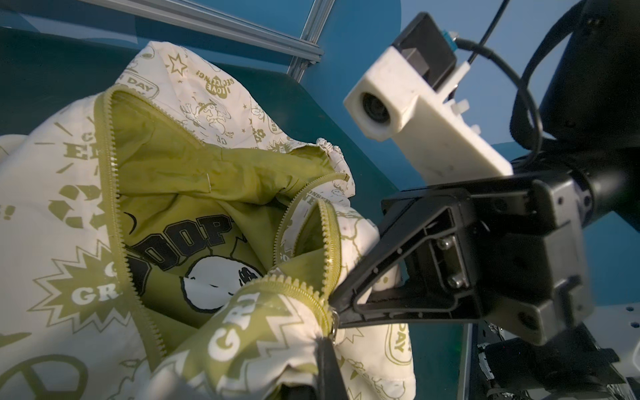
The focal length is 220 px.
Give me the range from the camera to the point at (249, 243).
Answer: 27.5 centimeters
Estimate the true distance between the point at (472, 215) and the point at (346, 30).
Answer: 62.2 centimeters
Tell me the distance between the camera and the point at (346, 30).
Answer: 55.7 centimeters
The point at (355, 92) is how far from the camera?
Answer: 11.5 centimeters
